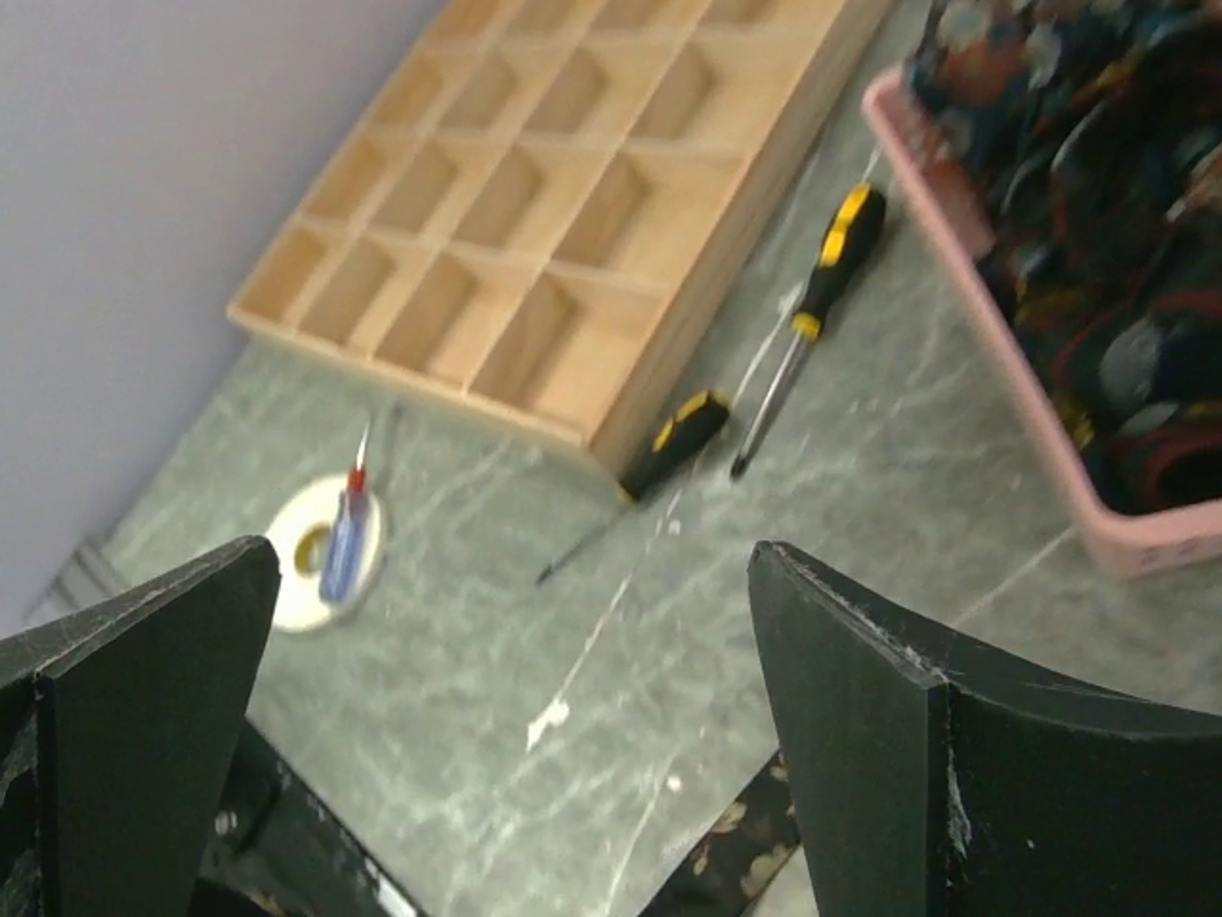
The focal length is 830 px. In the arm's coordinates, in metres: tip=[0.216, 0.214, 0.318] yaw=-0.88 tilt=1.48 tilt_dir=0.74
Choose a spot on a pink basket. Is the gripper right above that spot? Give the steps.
Pink basket: at (1138, 545)
Spot straight below the gripper: (867, 830)
Gap right in the image ≈ 0.128 m
Gap up in the image ≈ 0.072 m
Image right, in the arm's axes = (cos(yaw), sin(yaw)) = (cos(-0.88), sin(-0.88)) = (0.637, -0.771)
Image up, in the arm's axes = (-sin(yaw), cos(yaw)) = (0.771, 0.637)
Move = gap right × image right + gap up × image up = 0.128 × (0.637, -0.771) + 0.072 × (0.771, 0.637) = (0.137, -0.053) m
Goal = tip + move = (0.216, 0.214) + (0.137, -0.053) = (0.353, 0.161) m
Distance to move = √(0.137² + (-0.053)²) = 0.147 m
Lined up (within 0.02 m)? 0.147 ≥ 0.02, so no
